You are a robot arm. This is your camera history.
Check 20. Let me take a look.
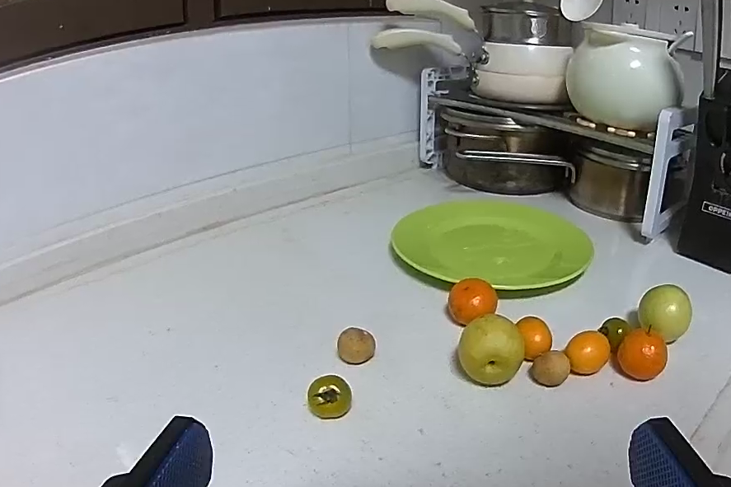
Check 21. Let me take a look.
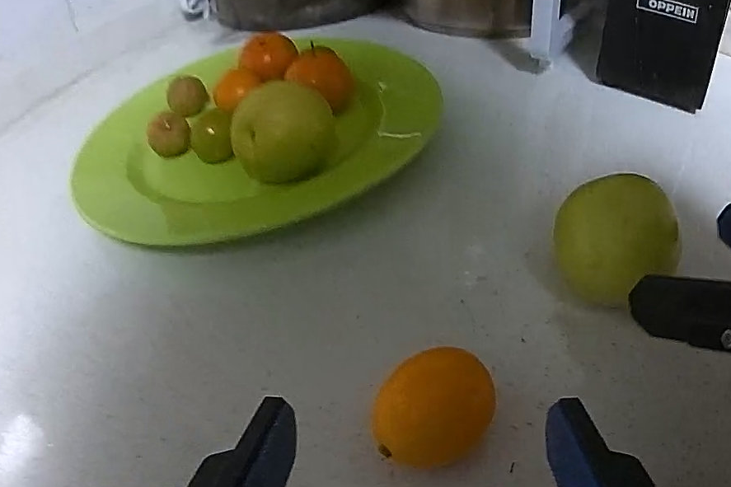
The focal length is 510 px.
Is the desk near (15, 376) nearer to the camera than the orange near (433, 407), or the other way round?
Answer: The orange is the nearer one.
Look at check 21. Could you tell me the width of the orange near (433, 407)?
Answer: It's about 3.3 cm across.
